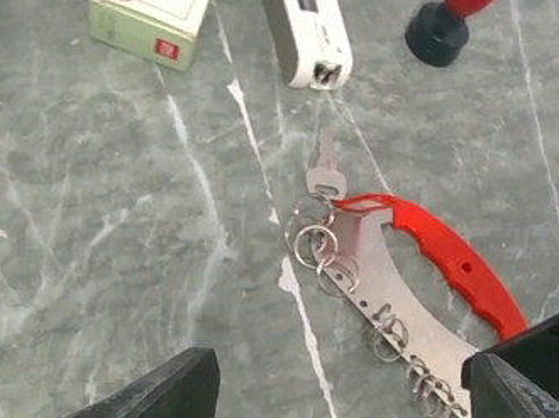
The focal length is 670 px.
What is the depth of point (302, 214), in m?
0.37
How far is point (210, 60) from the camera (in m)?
0.39
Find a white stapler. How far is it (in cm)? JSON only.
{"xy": [312, 48], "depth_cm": 38.9}
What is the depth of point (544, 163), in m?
0.47
